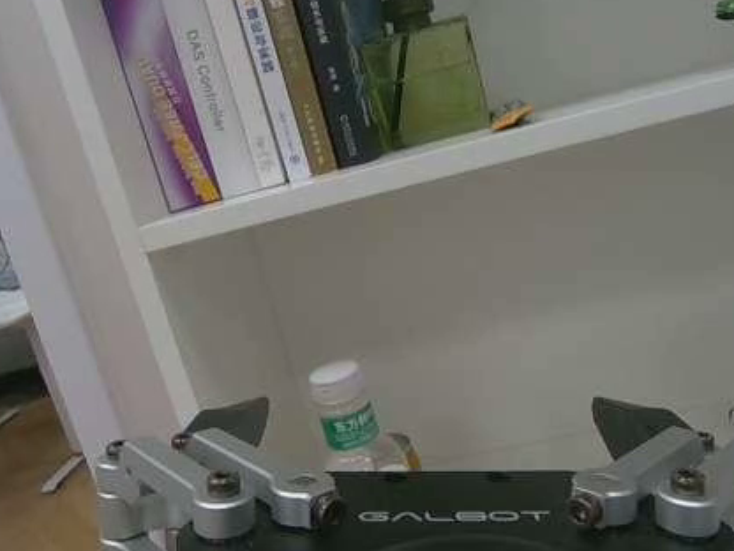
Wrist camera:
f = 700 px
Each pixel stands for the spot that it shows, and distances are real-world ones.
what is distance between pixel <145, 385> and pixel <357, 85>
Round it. Close to 18 inches.
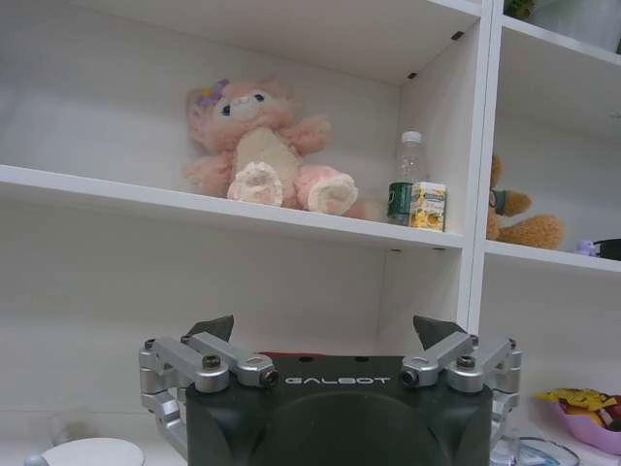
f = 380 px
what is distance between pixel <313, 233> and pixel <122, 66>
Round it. Close to 17 inches.
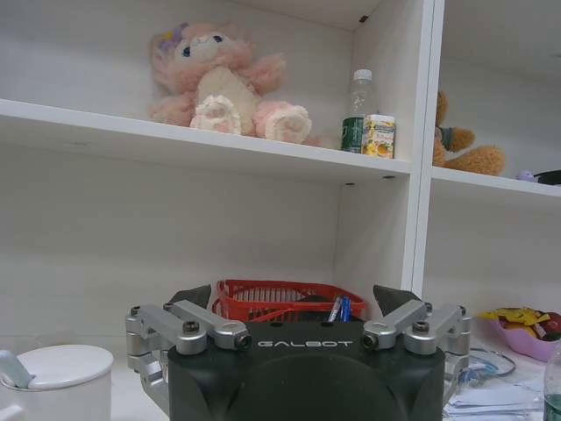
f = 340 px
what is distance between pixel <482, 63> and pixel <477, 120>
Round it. Close to 5 inches.
